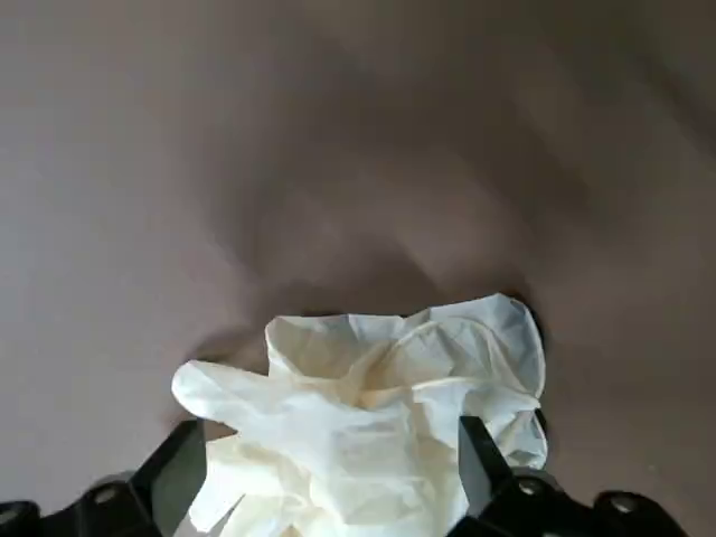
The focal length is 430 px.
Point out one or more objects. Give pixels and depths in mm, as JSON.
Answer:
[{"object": "crumpled cream-white gloves", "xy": [369, 425], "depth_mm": 153}]

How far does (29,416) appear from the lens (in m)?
0.18

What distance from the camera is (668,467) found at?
0.18 meters

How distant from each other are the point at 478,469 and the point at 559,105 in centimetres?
12.5

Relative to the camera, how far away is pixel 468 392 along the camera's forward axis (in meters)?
0.16

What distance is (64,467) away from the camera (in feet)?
0.60

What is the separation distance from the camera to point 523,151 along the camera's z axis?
157 millimetres

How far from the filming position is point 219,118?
0.16m

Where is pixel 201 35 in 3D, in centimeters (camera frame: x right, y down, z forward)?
(-5.5, -8.3, 15.1)

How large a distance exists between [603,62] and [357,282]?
117mm

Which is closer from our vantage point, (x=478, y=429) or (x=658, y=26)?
(x=478, y=429)

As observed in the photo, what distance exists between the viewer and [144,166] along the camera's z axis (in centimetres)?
15.9

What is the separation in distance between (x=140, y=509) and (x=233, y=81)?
5.27 inches

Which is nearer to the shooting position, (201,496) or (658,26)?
(658,26)

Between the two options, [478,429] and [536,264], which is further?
[536,264]

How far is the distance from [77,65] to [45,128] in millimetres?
26

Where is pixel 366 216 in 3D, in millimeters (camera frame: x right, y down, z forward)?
(3, -20, 162)

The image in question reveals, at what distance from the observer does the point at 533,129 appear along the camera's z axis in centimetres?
15.5
